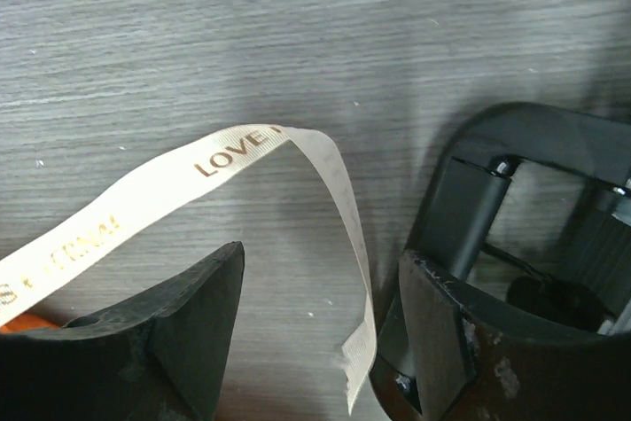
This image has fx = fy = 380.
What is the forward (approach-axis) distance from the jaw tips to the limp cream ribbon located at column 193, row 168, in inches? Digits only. 1.7
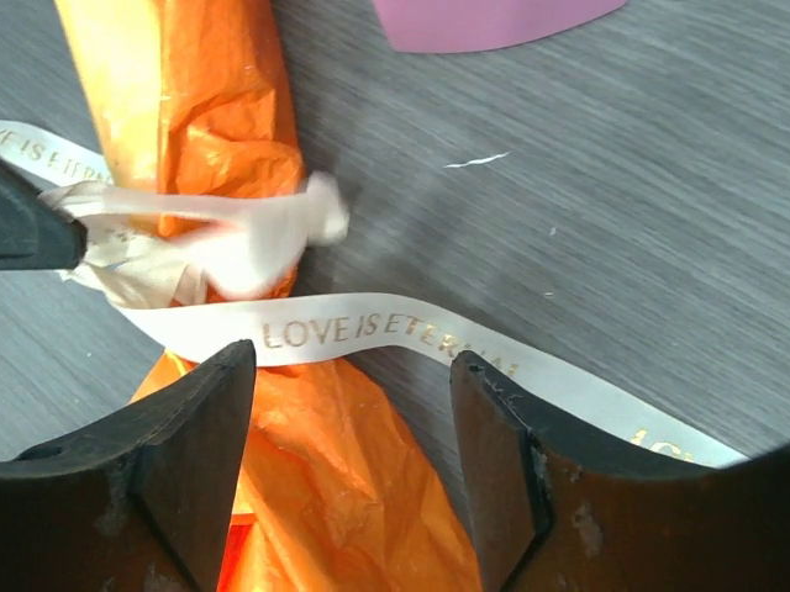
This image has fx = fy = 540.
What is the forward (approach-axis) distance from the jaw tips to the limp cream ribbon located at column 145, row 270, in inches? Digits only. 1.8
